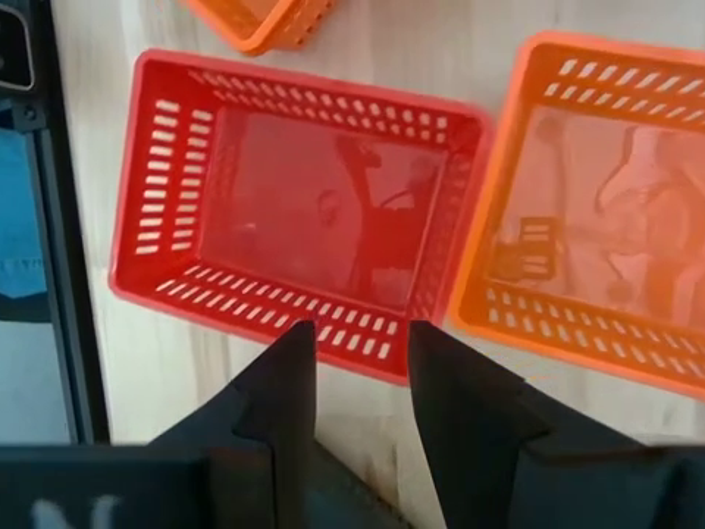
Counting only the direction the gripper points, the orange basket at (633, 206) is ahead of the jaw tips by 116 millimetres.
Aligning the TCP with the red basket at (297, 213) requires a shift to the left.
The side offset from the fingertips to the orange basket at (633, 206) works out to 131 millimetres to the right.
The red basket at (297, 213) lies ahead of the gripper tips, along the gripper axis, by 156 millimetres.
